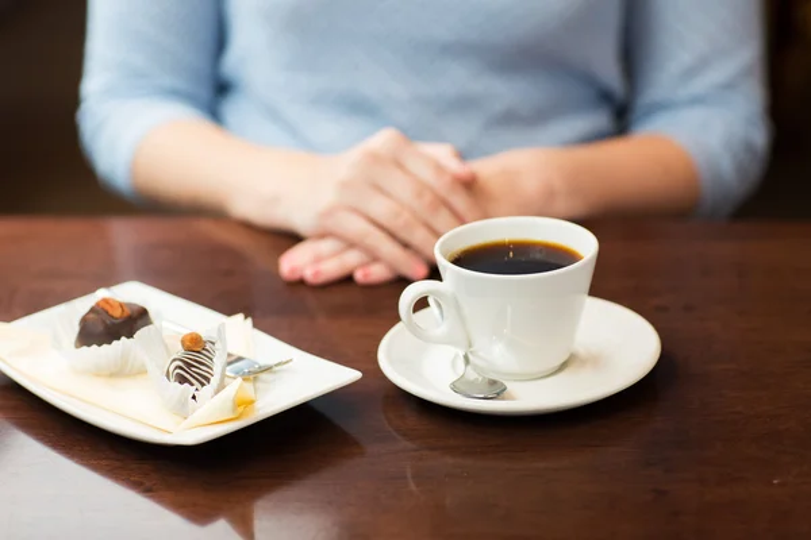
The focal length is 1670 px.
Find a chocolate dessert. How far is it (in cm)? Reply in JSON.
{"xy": [110, 323], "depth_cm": 91.9}
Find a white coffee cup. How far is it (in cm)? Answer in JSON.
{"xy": [507, 301], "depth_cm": 88.5}
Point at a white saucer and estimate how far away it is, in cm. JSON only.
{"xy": [569, 386], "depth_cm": 89.8}
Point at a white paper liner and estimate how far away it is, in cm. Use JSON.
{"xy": [96, 354], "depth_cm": 89.2}
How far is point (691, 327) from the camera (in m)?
0.98
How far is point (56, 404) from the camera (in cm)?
87.3
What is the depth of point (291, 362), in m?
0.90
